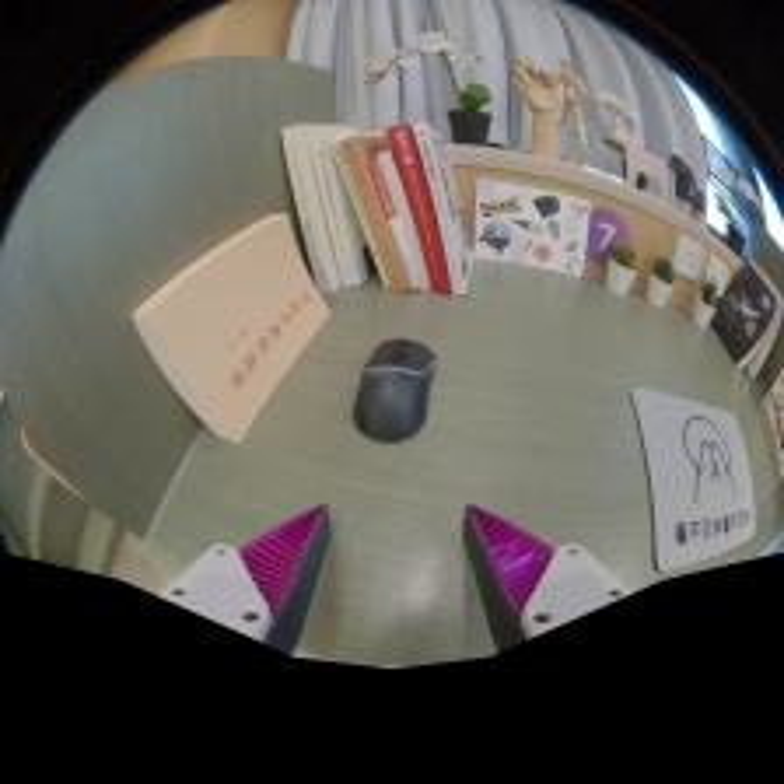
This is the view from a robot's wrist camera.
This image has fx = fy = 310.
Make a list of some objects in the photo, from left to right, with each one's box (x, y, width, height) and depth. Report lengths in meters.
- beige book: [133, 214, 196, 227]; 0.242 m
- white book: [280, 126, 60, 164]; 0.378 m
- white book: [301, 126, 67, 161]; 0.371 m
- beige book: [336, 133, 74, 157]; 0.278 m
- black computer mouse: [354, 340, 80, 101]; 0.240 m
- white book: [378, 150, 52, 140]; 0.371 m
- red book: [388, 122, 64, 172]; 0.256 m
- white book: [413, 122, 59, 172]; 0.295 m
- sticker sheet: [476, 178, 116, 98]; 0.430 m
- purple round sticker: [588, 206, 42, 60]; 0.379 m
- small potted plant: [606, 245, 31, 49]; 0.374 m

